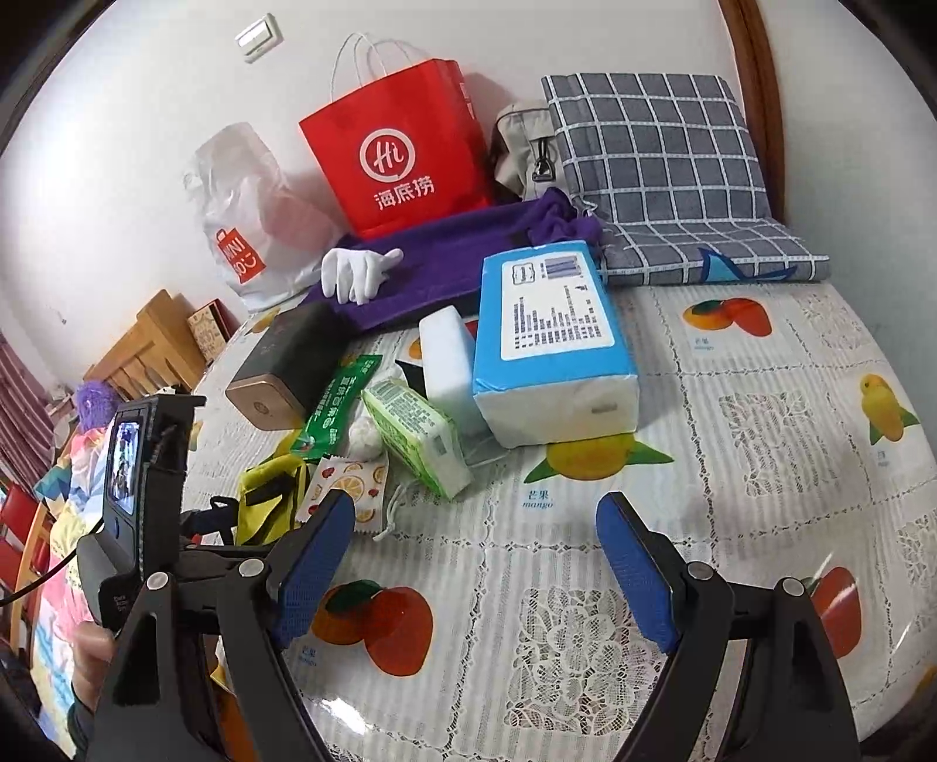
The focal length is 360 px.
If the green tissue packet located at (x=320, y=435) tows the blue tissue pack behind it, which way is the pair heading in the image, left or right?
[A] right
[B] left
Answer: B
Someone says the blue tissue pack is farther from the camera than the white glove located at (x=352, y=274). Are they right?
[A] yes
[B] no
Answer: B
